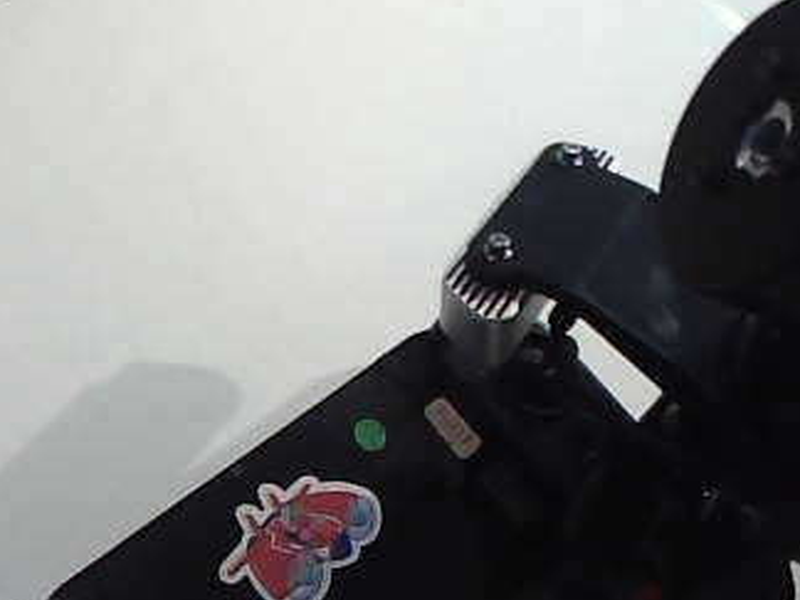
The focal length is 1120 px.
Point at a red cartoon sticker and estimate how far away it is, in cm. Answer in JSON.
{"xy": [309, 527], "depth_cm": 31.7}
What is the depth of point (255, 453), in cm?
32.7
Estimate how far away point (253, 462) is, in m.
0.33
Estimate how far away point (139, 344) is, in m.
0.36
